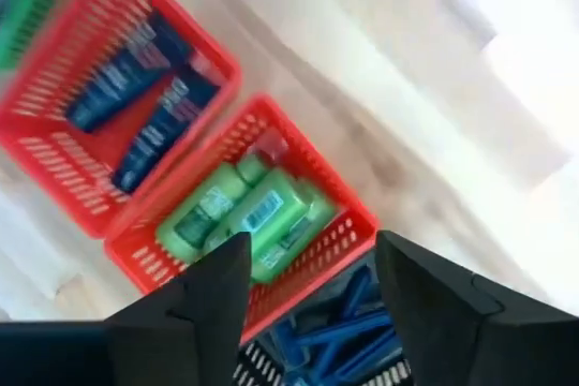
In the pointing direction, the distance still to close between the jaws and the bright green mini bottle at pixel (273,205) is 11.6 centimetres.
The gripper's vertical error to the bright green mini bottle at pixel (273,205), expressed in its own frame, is 3.3 centimetres down.
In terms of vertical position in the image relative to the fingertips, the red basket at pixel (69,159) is further up.
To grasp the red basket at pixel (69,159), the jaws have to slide left.
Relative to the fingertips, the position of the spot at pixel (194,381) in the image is lower.
